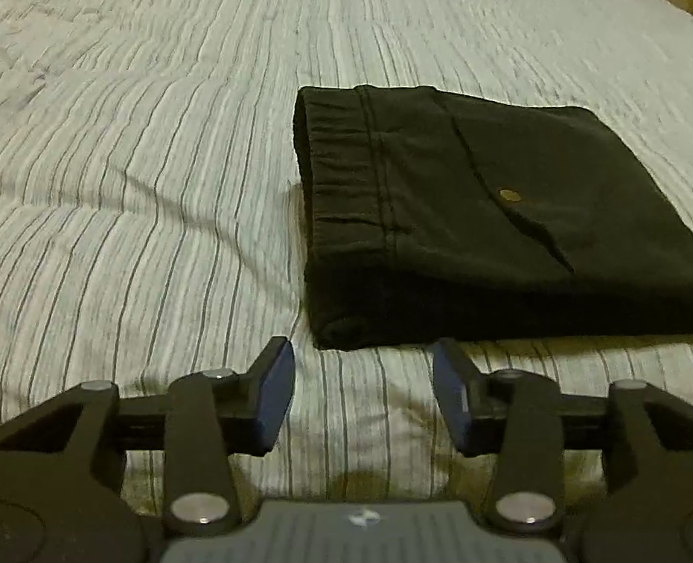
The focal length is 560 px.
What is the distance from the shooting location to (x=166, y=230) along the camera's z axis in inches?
14.62

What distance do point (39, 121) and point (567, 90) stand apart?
0.635m

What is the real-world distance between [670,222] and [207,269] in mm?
326

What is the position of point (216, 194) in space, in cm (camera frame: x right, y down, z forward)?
(-9.5, -6.2, 39.9)

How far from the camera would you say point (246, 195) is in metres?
0.406

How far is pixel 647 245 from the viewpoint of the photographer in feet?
1.095

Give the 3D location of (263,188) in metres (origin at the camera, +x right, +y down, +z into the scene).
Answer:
(-0.063, -0.070, 0.418)

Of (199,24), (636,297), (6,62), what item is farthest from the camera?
(199,24)

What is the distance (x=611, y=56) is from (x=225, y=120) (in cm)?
67.9

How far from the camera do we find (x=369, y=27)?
2.508 feet

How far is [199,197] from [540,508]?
1.187ft

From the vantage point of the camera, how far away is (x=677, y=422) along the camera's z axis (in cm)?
8.1

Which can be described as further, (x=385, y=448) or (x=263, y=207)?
(x=263, y=207)

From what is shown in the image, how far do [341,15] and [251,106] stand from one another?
0.394m

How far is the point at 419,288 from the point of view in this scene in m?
0.292

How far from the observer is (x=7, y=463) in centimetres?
6.7

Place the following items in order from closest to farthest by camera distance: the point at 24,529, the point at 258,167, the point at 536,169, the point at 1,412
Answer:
the point at 24,529
the point at 1,412
the point at 536,169
the point at 258,167

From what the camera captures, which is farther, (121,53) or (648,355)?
(121,53)

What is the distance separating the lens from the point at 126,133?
1.475 ft

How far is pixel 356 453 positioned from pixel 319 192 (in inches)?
5.69

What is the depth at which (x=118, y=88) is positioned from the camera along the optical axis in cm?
51.7

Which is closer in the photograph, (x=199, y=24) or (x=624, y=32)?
(x=199, y=24)

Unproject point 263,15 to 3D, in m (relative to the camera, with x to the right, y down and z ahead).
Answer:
(-0.133, -0.410, 0.795)
